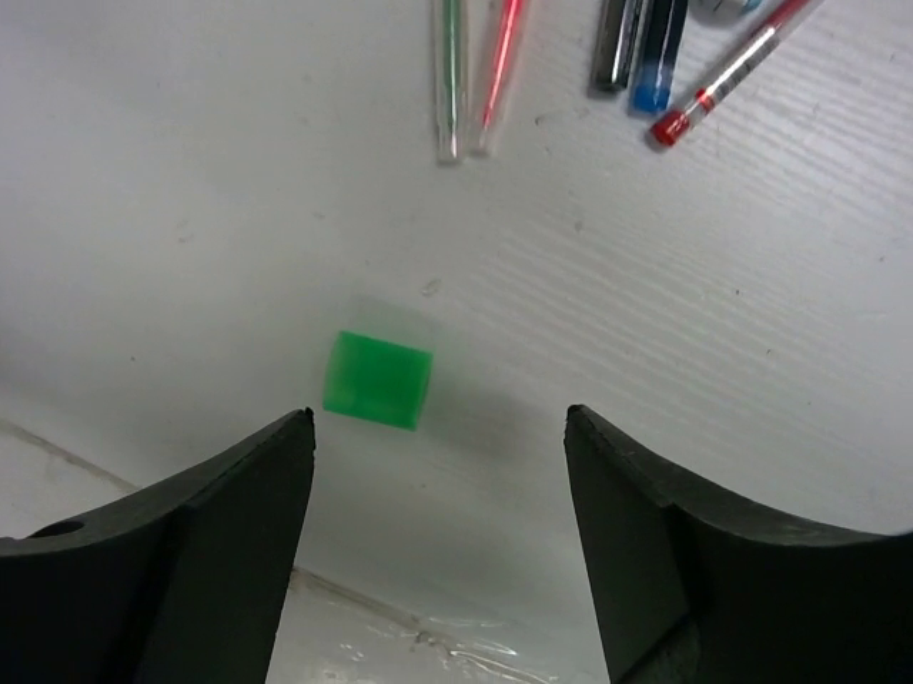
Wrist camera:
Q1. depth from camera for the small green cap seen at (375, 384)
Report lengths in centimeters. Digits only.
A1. 18.6

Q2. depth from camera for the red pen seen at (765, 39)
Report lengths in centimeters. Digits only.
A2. 14.9

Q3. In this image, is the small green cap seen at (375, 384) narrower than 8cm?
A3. Yes.

